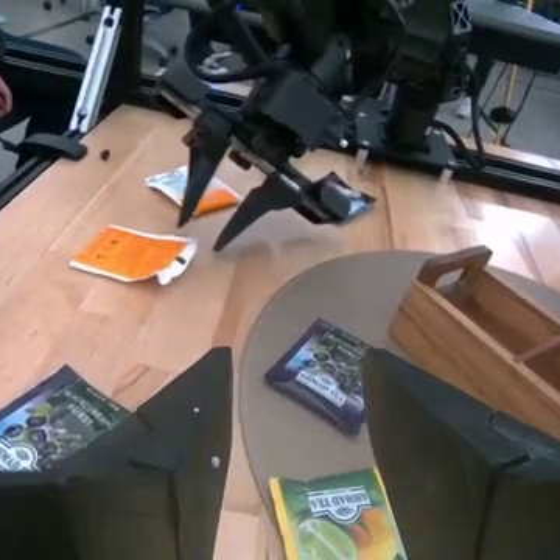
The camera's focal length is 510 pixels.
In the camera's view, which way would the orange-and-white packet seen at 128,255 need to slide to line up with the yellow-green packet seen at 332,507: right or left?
right

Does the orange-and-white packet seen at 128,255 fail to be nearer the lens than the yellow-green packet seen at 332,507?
yes

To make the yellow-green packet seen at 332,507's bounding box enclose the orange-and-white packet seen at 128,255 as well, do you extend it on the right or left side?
left

